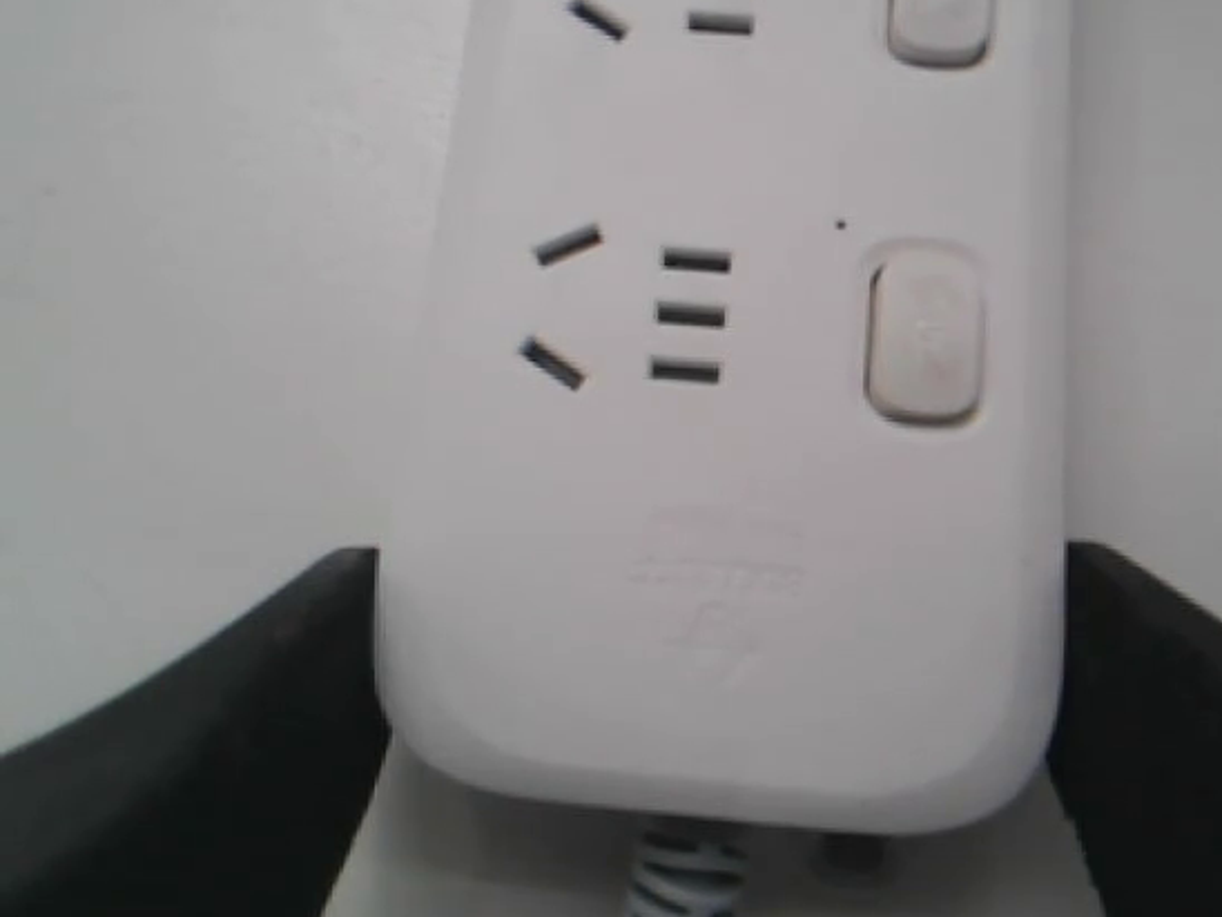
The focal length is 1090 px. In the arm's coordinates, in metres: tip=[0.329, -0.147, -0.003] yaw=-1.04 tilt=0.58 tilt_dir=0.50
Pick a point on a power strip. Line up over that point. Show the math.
Power strip: at (725, 547)
Going straight down, the gripper lands at: (724, 669)
Offset right in the picture ≈ 0.000 m
Offset up in the picture ≈ 0.012 m
Picture right, in the arm's axes = (cos(yaw), sin(yaw)) = (cos(-1.04), sin(-1.04)) = (0.506, -0.862)
Picture up, in the arm's axes = (-sin(yaw), cos(yaw)) = (0.862, 0.506)
Move = offset right × picture right + offset up × picture up = 0.000 × (0.506, -0.862) + 0.012 × (0.862, 0.506) = (0.010, 0.006) m
Target = tip + move = (0.329, -0.147) + (0.010, 0.006) = (0.339, -0.141) m
Distance to move = √(0.010² + 0.006²) = 0.012 m
Already lined up (within 0.02 m)? 0.012 < 0.02, so yes
